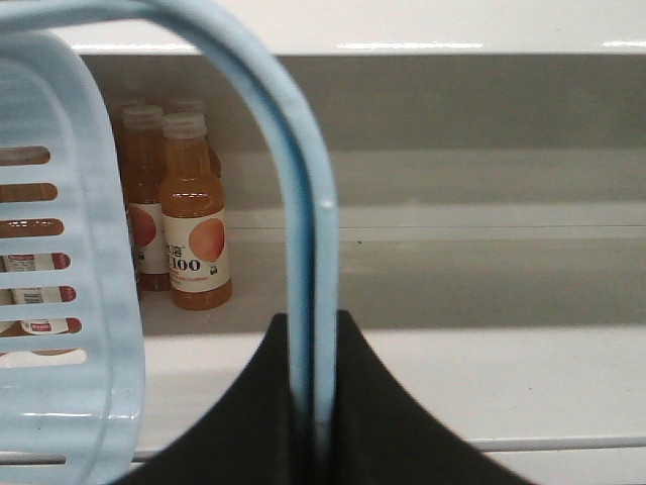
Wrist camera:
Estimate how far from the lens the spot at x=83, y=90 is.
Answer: 210mm
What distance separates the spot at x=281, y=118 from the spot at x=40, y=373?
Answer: 251mm
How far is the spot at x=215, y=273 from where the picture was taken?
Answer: 509mm
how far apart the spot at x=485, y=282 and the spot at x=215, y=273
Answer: 306mm
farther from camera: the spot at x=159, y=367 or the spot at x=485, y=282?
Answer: The spot at x=485, y=282
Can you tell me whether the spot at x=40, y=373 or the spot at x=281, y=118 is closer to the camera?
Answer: The spot at x=281, y=118
